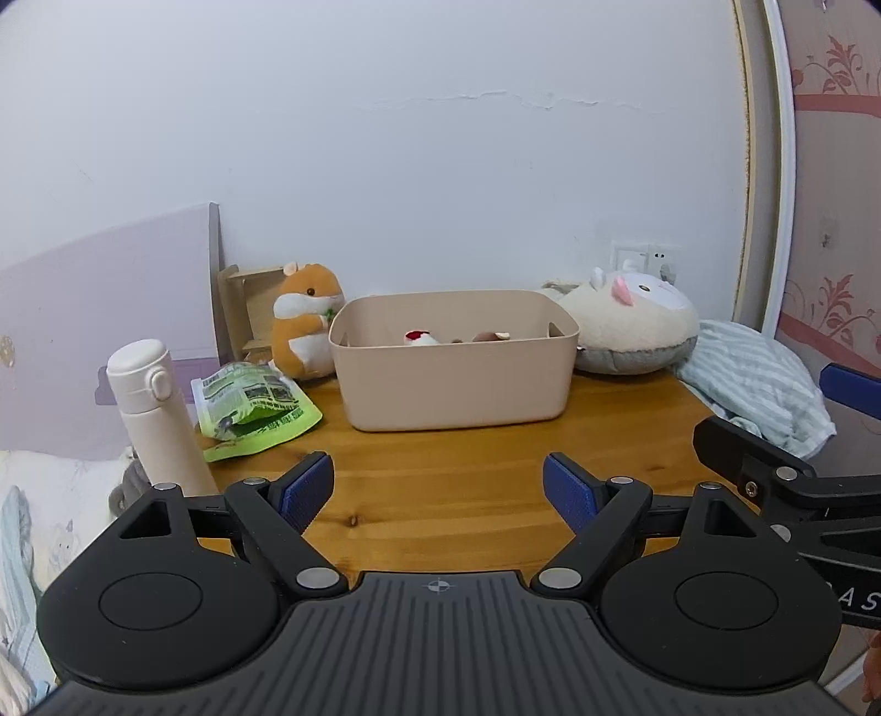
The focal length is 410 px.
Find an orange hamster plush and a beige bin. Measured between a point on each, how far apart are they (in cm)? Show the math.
Orange hamster plush: pixel (310, 299), depth ≈ 56.0 cm
Beige bin: pixel (392, 386), depth ≈ 45.5 cm
Offset in the image plane ≈ 17.5 cm
Depth offset = 56.0 − 45.5 = 10.5 cm
Total distance = √(offset in the image plane² + depth offset²) = √(17.5² + 10.5²) = 20.4 cm
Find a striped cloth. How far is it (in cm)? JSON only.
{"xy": [748, 376], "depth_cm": 55.3}
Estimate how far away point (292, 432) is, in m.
0.490
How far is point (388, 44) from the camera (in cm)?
59.5
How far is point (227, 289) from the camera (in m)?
0.677
